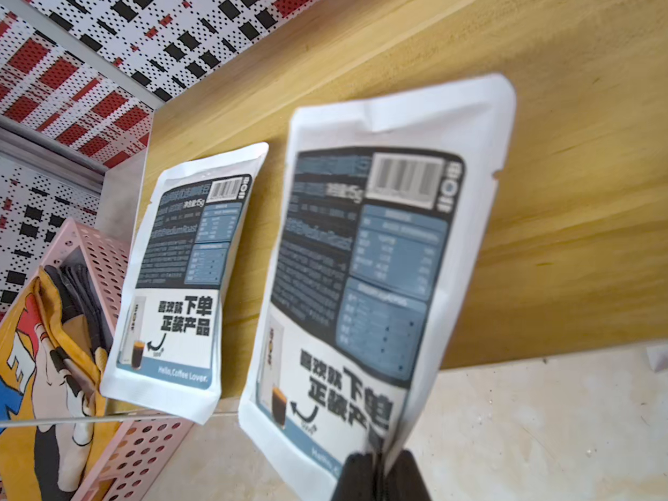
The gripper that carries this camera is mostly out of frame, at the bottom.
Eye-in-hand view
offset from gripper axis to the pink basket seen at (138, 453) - left 9.4 inches, down 8.6 inches
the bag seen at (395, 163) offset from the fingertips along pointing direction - 1.6 inches
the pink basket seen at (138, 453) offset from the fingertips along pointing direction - 7.2 inches
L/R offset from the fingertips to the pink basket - left 9.4 inches
